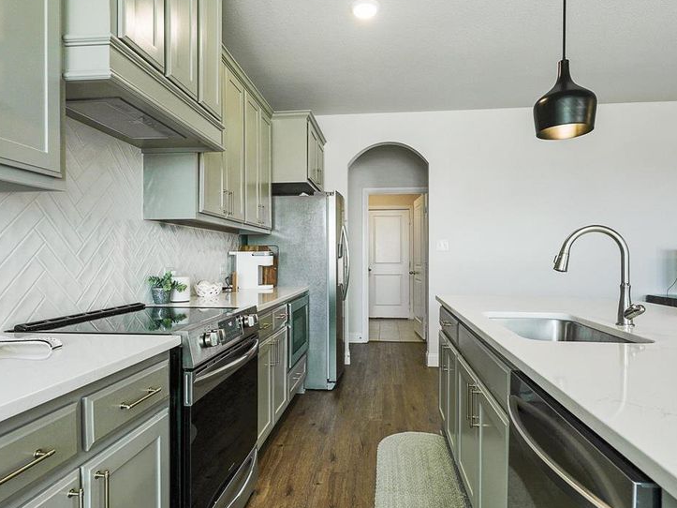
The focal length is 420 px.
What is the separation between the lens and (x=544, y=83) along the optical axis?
3.76 m

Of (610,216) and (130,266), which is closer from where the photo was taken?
(130,266)

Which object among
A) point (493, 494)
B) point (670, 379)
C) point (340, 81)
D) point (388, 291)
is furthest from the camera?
point (388, 291)

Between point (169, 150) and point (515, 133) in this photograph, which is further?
point (515, 133)

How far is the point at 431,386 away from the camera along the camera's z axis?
12.3 feet

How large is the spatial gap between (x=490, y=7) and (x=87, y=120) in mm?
2366

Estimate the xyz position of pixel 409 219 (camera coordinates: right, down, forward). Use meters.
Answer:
(1.29, -0.62, 7.58)

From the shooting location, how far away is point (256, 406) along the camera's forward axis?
6.90ft

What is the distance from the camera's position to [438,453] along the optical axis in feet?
8.03

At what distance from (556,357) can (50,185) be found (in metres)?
1.49

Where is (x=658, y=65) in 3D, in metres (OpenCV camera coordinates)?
(2.62, -1.55, 3.42)

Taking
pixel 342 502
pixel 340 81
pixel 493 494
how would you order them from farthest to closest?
pixel 340 81, pixel 342 502, pixel 493 494

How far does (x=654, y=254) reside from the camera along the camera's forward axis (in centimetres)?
432

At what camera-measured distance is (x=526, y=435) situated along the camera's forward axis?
1020 millimetres

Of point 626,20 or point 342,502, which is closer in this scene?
point 342,502

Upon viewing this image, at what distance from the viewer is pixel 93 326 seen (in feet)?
5.03

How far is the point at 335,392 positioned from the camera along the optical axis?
3.63 m

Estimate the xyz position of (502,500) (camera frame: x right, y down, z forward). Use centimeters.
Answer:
(50, 74, 127)

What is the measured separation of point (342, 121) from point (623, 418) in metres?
4.35

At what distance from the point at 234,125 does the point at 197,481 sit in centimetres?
207

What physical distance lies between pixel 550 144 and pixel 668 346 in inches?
145

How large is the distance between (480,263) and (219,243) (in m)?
2.74

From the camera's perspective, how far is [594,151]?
436 centimetres
